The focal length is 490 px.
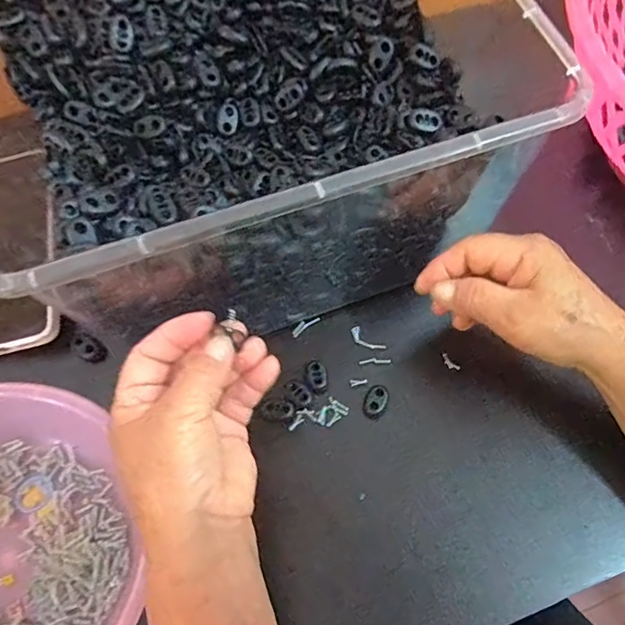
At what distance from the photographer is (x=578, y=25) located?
33.5 cm

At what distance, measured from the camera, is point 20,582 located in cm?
28.7

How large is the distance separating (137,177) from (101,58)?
3.48 inches

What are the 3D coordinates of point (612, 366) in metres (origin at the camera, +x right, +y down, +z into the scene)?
(0.165, 0.030, 0.249)

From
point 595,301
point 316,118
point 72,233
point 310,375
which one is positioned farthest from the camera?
point 316,118

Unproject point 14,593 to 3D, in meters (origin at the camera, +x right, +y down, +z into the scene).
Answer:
(-0.171, 0.166, 0.284)

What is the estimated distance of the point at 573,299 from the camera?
25.1cm

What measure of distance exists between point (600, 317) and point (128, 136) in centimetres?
30.7

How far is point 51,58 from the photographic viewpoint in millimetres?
369

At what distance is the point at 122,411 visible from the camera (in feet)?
0.834

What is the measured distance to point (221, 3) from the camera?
1.235 ft

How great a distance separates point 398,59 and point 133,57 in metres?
0.172

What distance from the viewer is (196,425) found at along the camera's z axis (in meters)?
0.234

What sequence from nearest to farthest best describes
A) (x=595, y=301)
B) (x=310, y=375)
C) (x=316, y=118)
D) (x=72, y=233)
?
(x=595, y=301) → (x=72, y=233) → (x=310, y=375) → (x=316, y=118)

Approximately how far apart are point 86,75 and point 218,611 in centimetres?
33.7

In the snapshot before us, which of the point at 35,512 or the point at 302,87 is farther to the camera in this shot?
the point at 302,87

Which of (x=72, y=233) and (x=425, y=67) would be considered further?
(x=425, y=67)

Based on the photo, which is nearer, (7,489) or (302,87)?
(7,489)

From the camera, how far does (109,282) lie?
0.862ft

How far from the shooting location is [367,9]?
36.9cm

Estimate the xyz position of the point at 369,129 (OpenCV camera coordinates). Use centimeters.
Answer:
(4.1, -11.5, 34.7)

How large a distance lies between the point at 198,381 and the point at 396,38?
26.6 centimetres

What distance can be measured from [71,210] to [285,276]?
0.395ft
